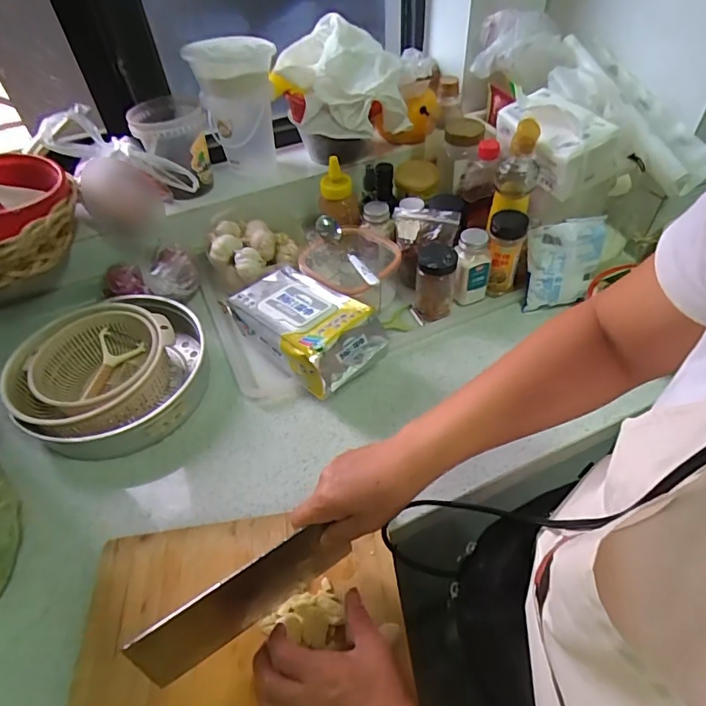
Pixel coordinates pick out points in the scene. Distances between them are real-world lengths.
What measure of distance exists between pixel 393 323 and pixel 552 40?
20.07 inches

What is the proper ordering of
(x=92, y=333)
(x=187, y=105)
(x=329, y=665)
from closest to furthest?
(x=329, y=665) → (x=92, y=333) → (x=187, y=105)

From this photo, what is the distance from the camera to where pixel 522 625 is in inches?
14.18

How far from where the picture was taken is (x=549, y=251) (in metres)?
0.70

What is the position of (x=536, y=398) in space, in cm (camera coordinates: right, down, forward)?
(14.8, 3.7, 37.9)

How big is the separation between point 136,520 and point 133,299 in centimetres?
33.2

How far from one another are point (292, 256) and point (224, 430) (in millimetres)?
307

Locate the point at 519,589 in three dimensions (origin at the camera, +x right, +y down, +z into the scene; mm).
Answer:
(132, 187, 373)

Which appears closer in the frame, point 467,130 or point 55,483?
point 55,483

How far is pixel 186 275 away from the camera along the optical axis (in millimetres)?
764

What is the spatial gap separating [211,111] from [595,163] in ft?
1.95

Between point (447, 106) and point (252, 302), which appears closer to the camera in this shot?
point (252, 302)

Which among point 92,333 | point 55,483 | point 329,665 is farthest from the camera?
point 92,333

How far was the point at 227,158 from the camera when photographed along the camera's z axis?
84.0 centimetres

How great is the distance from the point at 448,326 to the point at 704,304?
48.2cm

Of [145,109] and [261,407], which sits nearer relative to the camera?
[261,407]

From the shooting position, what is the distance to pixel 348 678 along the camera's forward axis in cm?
36.7

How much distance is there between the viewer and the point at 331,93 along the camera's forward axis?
76.1cm

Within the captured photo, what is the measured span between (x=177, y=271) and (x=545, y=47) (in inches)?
26.97

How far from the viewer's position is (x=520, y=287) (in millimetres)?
785

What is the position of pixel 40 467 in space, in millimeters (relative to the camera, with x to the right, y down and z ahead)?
(-402, 147, 606)

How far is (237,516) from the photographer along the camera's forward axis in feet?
1.82

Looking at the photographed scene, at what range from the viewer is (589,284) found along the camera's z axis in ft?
2.34
